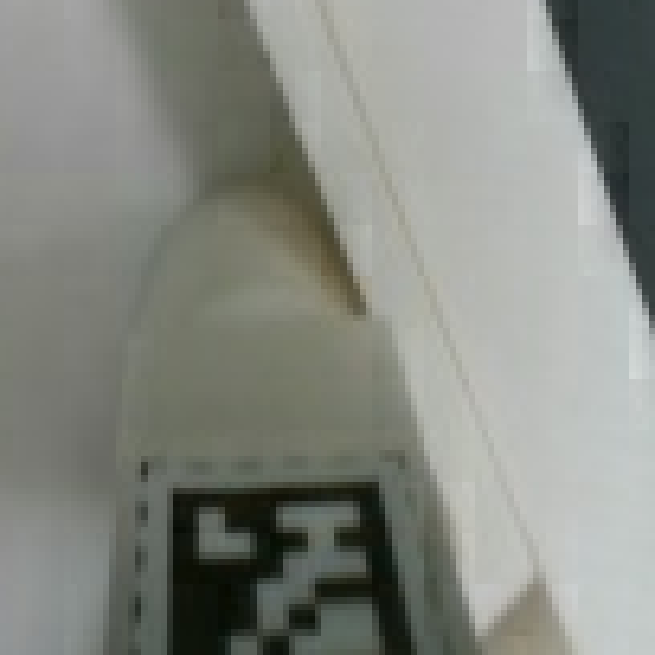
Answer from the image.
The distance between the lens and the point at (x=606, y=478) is 130mm.
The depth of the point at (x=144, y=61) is 135mm.
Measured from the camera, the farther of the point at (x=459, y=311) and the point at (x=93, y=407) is the point at (x=93, y=407).
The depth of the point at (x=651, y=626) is 135mm.
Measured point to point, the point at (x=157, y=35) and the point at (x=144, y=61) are 3mm apart.
